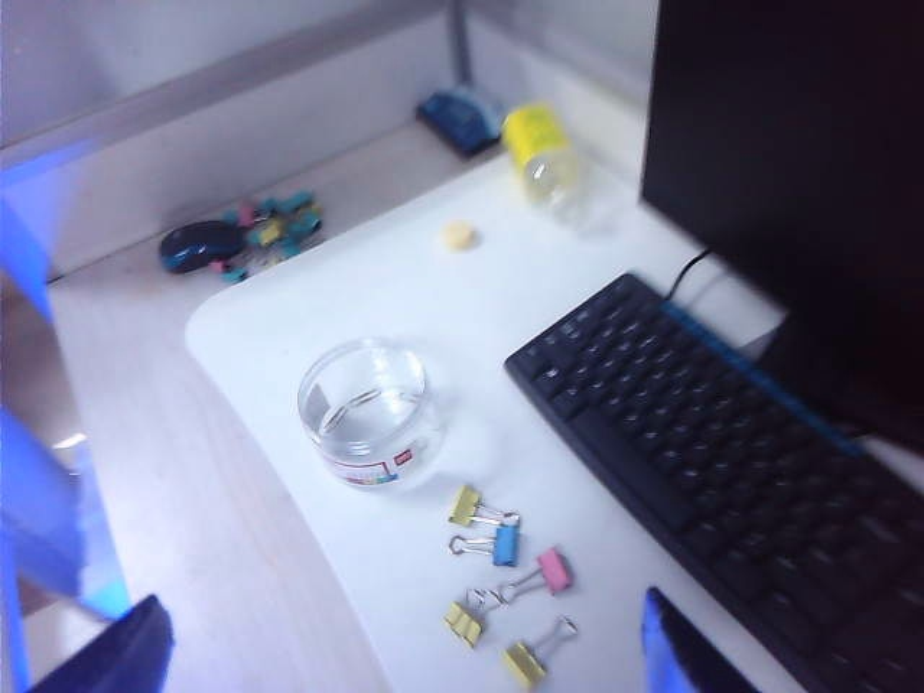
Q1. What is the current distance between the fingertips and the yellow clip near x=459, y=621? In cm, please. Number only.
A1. 36.6

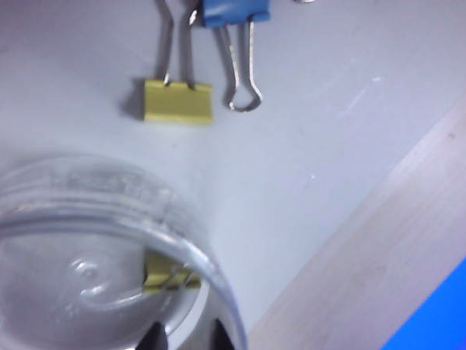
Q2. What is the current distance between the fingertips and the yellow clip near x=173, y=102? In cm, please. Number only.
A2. 8.1

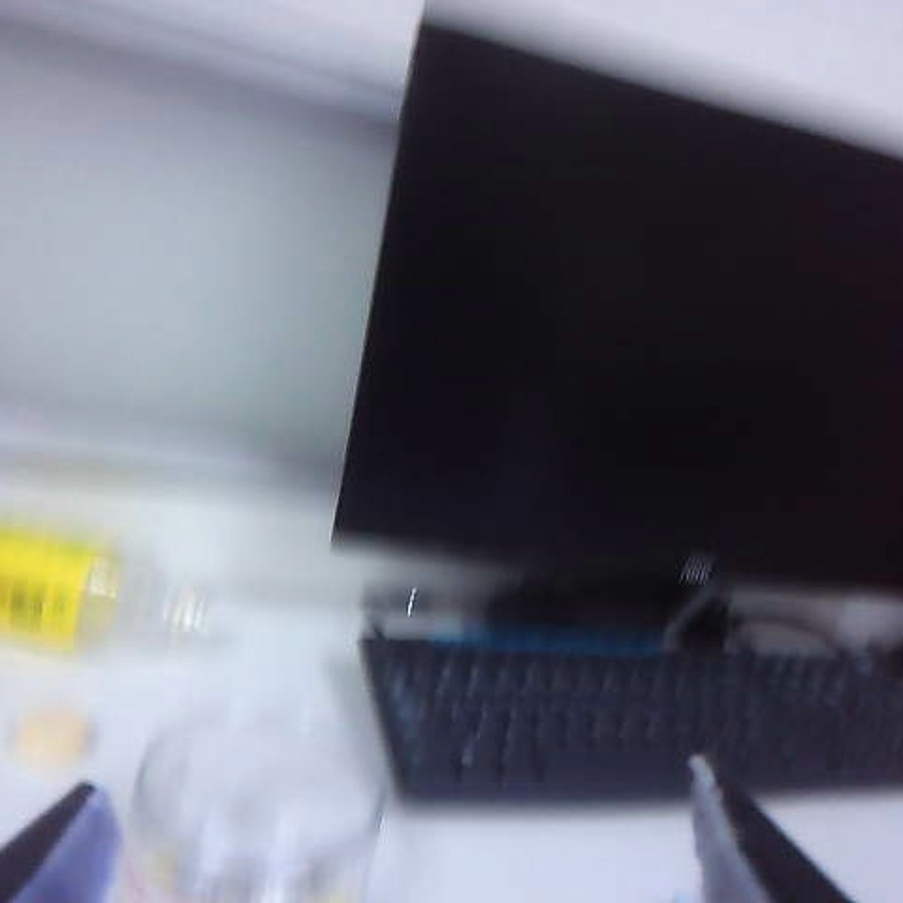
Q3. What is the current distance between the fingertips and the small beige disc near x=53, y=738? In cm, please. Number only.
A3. 39.4

